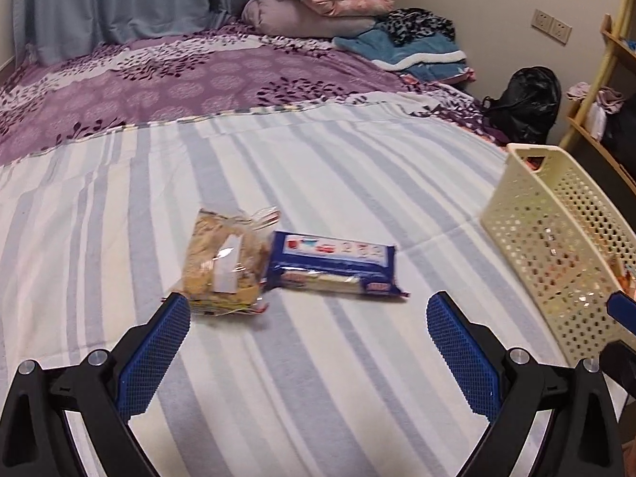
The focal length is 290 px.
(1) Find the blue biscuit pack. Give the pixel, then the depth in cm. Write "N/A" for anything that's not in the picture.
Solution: <333, 266>, 22.9 cm
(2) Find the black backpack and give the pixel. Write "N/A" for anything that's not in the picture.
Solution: <526, 103>
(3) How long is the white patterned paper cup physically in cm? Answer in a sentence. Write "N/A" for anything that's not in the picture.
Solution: N/A
